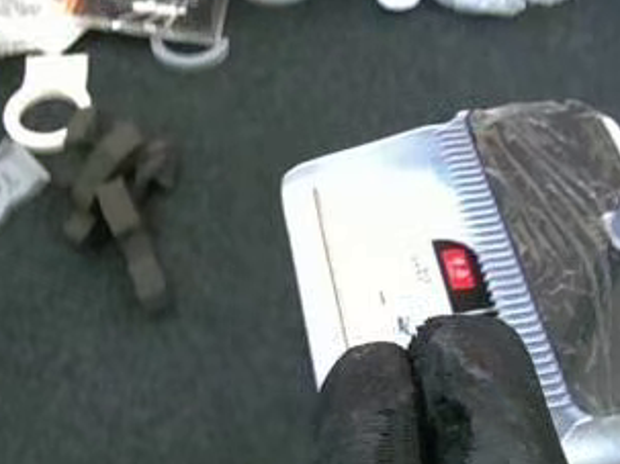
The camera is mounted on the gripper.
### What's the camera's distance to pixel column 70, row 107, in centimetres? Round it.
It's about 63 centimetres away.

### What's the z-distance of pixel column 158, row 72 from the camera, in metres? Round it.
About 0.65 metres.

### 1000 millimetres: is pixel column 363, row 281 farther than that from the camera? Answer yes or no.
No.

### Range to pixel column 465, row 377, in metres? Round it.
The camera is 0.08 metres from pixel column 465, row 377.

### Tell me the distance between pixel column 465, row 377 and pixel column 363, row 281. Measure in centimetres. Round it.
I'd say 46 centimetres.

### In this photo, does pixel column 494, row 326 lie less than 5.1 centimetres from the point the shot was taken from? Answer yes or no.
No.

